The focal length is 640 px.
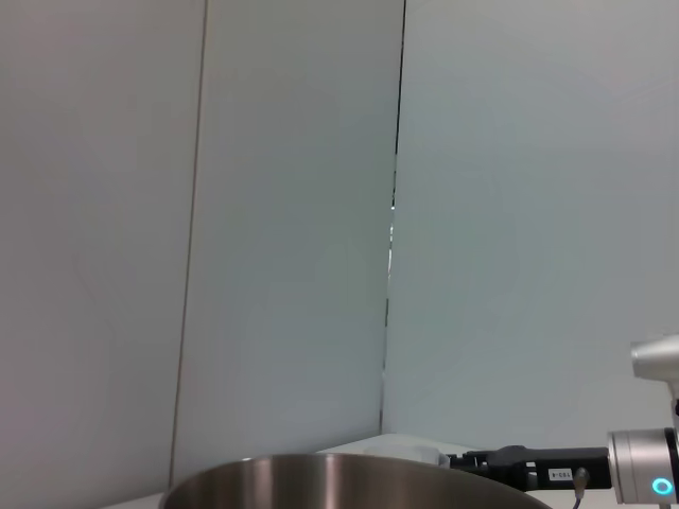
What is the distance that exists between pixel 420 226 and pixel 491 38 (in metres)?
0.275

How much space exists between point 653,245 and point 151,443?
60.1 centimetres

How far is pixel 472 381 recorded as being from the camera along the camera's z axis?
2.880 feet

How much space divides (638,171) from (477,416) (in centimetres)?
37.1

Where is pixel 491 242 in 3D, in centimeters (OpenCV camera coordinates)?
(21.5, -2.0, 87.5)

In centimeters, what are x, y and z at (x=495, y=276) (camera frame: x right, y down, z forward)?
(21.9, 2.5, 86.9)

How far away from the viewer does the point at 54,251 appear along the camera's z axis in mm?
540

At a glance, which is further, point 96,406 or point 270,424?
point 270,424

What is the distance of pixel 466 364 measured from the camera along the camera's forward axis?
88.4 centimetres

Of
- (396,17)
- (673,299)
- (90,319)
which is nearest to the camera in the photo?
(90,319)

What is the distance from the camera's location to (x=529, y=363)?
0.837 meters

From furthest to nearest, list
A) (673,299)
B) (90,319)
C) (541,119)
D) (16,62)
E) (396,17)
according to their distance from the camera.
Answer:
(396,17)
(541,119)
(673,299)
(90,319)
(16,62)

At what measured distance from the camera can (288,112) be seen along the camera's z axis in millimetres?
767

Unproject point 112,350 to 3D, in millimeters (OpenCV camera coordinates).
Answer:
(-198, 84, 588)

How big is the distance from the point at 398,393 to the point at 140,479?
424 millimetres

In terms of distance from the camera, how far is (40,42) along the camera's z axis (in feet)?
1.721

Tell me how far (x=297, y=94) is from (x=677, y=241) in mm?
475

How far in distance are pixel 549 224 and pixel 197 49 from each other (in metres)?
0.481

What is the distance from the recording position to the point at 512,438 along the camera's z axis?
2.769 ft

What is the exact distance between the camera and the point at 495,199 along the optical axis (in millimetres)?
876

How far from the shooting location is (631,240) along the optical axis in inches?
30.70

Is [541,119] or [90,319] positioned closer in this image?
[90,319]

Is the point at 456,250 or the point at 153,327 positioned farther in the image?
the point at 456,250
